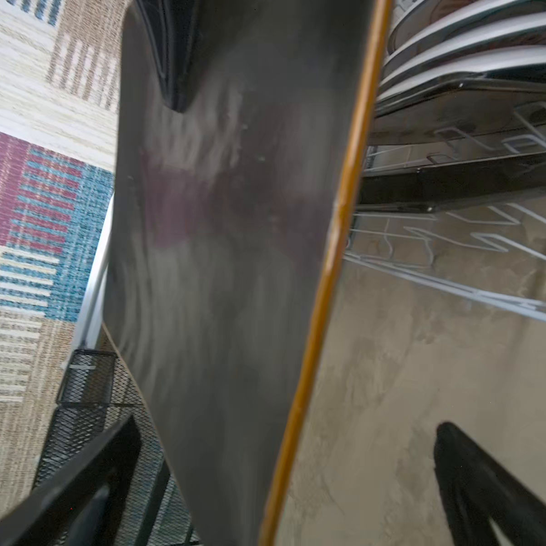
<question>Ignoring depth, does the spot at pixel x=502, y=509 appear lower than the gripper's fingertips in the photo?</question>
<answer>yes</answer>
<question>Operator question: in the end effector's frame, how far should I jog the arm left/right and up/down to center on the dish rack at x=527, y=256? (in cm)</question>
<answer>right by 23.6, down by 4.0</answer>
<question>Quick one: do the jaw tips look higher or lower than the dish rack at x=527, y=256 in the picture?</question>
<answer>lower</answer>
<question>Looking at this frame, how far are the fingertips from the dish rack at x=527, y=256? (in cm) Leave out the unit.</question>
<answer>31.7</answer>
